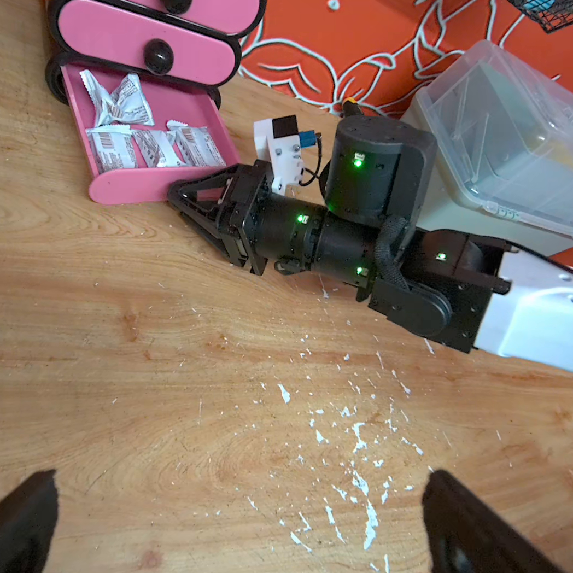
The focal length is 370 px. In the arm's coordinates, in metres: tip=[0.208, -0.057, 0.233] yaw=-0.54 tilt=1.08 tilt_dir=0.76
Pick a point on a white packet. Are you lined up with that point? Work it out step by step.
White packet: pixel (122, 106)
Where the gripper would land, going straight down: (101, 507)
Error right in the picture ≈ -0.044 m (measured in the arm's xy plane; from this camera angle, the point appears right of the landing spot)
Error up in the picture ≈ 0.352 m
Picture right, in the arm's axes = (cos(yaw), sin(yaw)) = (cos(-0.54), sin(-0.54)) = (0.858, -0.514)
Picture up, in the arm's axes = (-sin(yaw), cos(yaw)) = (0.514, 0.858)
Move = error right × picture right + error up × picture up = -0.044 × (0.858, -0.514) + 0.352 × (0.514, 0.858) = (0.143, 0.325) m
New position = tip + move = (0.208, -0.057) + (0.143, 0.325) = (0.351, 0.268) m
Length of the move = √(0.143² + 0.325²) = 0.355 m
Lined up (within 0.02 m)? 0.355 ≥ 0.02, so no
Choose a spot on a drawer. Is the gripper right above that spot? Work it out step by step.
Drawer: pixel (100, 31)
Where the gripper would land, going straight down: (101, 507)
Error right in the picture ≈ -0.079 m
Error up in the picture ≈ 0.359 m
Picture right, in the arm's axes = (cos(yaw), sin(yaw)) = (cos(-0.54), sin(-0.54)) = (0.858, -0.514)
Picture up, in the arm's axes = (-sin(yaw), cos(yaw)) = (0.514, 0.858)
Move = error right × picture right + error up × picture up = -0.079 × (0.858, -0.514) + 0.359 × (0.514, 0.858) = (0.117, 0.349) m
New position = tip + move = (0.208, -0.057) + (0.117, 0.349) = (0.325, 0.292) m
Length of the move = √(0.117² + 0.349²) = 0.368 m
Lined up (within 0.02 m)? 0.368 ≥ 0.02, so no
